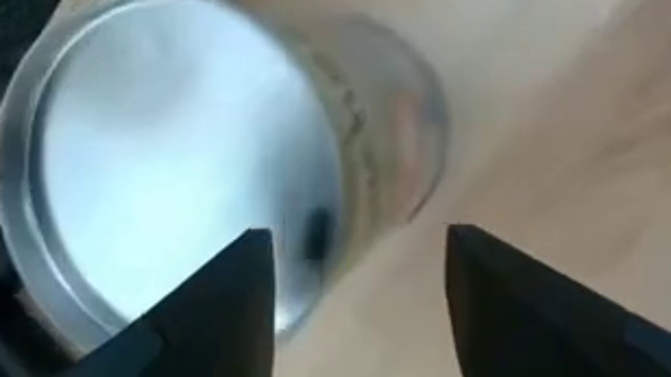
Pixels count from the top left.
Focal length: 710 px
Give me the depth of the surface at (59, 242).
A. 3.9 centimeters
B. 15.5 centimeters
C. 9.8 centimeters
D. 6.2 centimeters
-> B
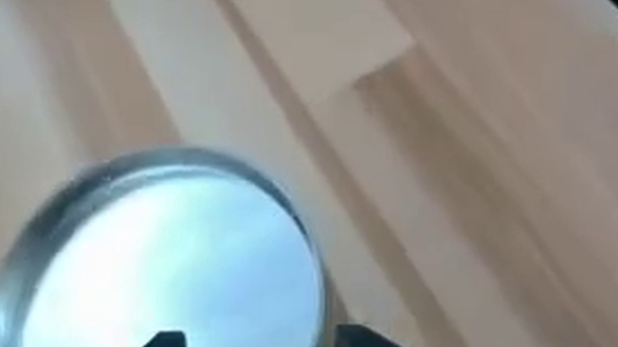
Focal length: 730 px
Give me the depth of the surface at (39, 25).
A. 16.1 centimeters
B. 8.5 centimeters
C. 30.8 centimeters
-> C
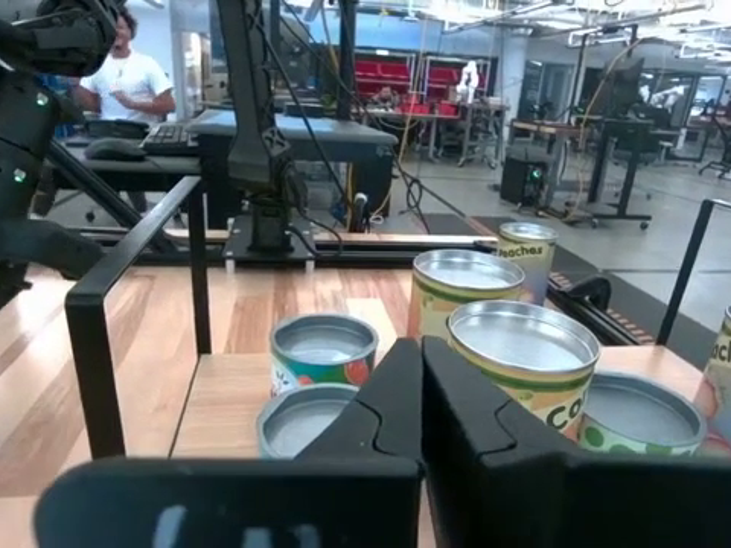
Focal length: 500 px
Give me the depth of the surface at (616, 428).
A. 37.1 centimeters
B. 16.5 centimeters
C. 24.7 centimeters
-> C
